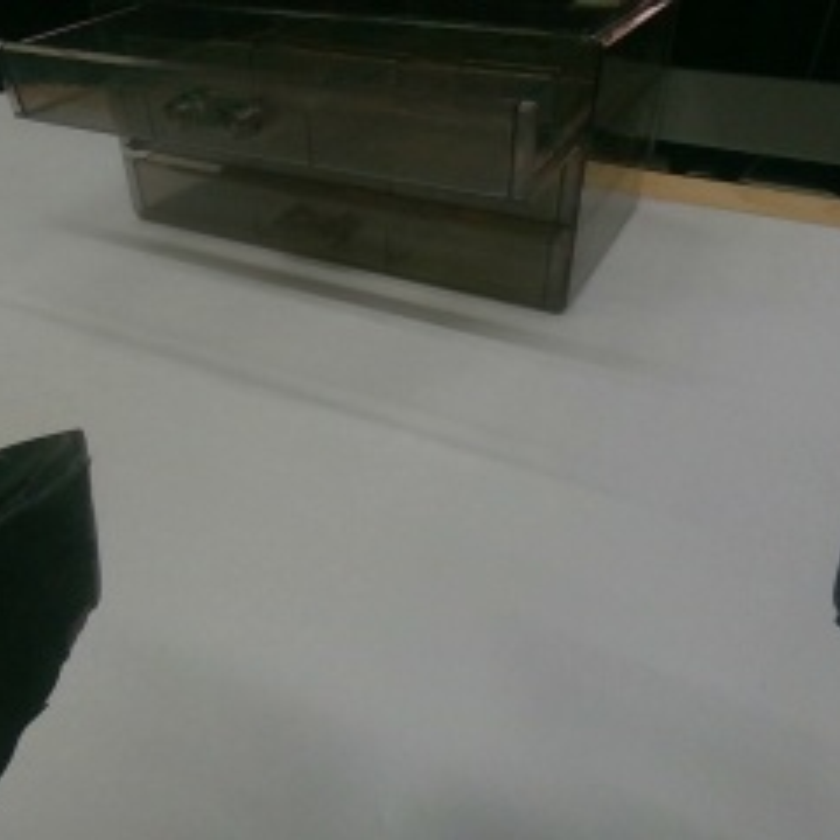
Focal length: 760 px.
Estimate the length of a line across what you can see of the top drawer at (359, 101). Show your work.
Real size ≈ 23.4 cm
Opposite edges: (6, 80), (590, 115)
Apparent size = √((590 - 6)² + (115 - 80)²) = 585 px
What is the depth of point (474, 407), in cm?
26.9
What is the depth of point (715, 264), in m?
0.35
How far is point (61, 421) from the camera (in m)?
0.27
